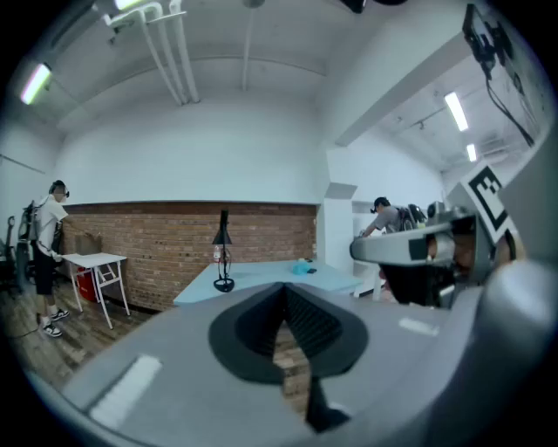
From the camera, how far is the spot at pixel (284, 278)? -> 3.1 ft
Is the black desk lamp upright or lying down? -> Standing upright.
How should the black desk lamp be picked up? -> Grip it by its stem or base and keep it upright, avoiding the head.
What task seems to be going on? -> People in headgear seem to be working at separate tables, possibly recording manipulation tasks.
